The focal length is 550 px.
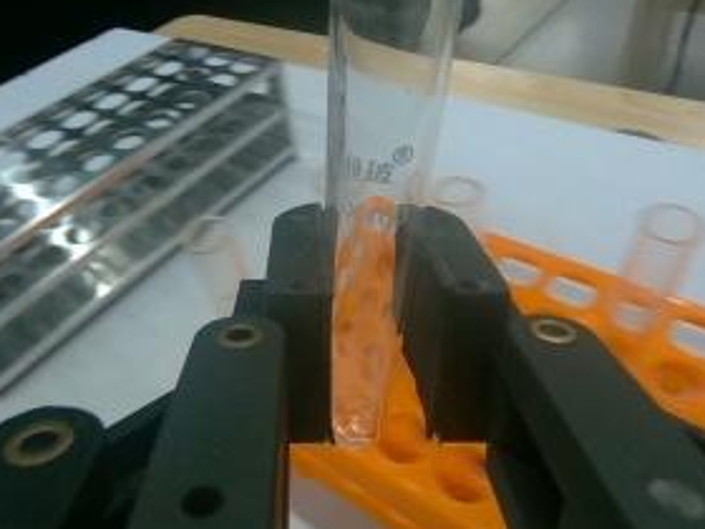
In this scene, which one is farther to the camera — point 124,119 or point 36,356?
point 124,119

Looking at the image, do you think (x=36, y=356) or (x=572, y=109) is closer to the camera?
(x=36, y=356)

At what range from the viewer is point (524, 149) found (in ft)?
1.222

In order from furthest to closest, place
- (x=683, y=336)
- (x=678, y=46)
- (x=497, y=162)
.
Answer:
(x=678, y=46)
(x=497, y=162)
(x=683, y=336)

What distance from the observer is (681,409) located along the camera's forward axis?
0.181 meters

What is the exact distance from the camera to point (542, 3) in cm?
227.0

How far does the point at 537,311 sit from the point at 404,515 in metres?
0.091

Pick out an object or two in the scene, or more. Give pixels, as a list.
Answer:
- orange rack (696,346)
- clear glass test tube (381,142)

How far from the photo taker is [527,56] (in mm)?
1938

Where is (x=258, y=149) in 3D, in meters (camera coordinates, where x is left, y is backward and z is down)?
(0.063, -0.357, -0.076)

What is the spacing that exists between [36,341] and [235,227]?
0.128 metres

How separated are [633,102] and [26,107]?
0.526 m

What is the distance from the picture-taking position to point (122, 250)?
29.4 cm

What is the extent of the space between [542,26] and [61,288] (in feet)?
7.332

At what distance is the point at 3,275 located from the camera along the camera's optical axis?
0.252 meters

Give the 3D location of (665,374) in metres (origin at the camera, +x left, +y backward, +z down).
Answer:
(-0.107, -0.192, 0.037)

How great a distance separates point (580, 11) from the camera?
2187mm

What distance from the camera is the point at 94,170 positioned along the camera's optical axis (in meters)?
0.271
